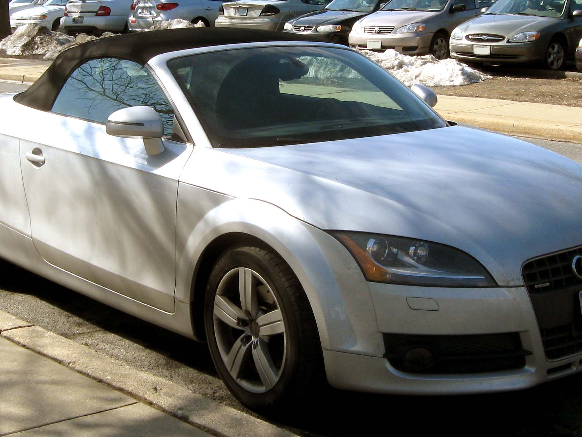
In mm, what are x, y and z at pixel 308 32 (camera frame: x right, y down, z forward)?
(401, -4180, 19639)

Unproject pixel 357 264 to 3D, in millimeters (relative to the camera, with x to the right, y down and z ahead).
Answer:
(243, 166, 3184)

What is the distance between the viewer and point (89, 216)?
4.33 metres

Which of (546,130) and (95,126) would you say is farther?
(546,130)

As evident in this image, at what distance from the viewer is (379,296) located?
3.15m

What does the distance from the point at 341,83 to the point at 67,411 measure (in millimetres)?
2598

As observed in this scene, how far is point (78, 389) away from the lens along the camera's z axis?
373 cm

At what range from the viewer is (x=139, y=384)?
3.76 metres

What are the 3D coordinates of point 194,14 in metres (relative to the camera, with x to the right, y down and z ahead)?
(-2.71, -5.75, 24.63)

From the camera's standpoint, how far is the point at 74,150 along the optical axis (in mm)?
4432

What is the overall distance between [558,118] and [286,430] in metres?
10.2

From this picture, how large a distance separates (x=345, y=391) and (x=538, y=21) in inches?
588

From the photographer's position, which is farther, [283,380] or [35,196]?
[35,196]

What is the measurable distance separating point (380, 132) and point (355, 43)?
1496 centimetres

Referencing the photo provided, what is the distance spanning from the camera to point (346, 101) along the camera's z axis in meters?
4.72

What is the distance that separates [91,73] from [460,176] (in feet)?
7.22

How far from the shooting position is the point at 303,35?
5261 mm

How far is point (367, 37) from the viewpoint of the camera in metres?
18.6

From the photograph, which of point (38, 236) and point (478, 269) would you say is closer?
point (478, 269)

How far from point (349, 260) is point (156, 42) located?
196 cm

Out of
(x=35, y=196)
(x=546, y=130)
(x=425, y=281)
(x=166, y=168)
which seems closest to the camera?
(x=425, y=281)

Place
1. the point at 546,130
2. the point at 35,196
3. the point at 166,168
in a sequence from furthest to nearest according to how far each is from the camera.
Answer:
the point at 546,130, the point at 35,196, the point at 166,168

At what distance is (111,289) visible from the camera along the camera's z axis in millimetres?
4294
